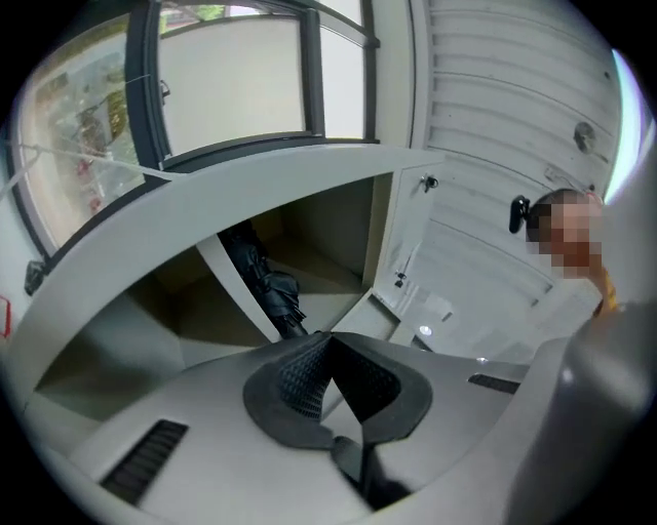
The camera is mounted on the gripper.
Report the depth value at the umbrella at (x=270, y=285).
Roughly 25.8 centimeters.
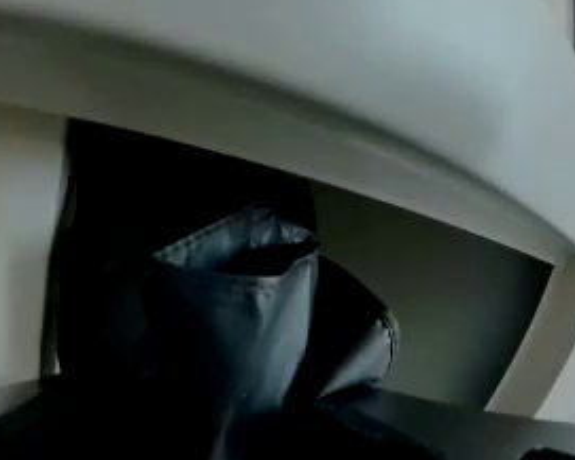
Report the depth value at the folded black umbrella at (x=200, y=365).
Roughly 6.1 centimeters.
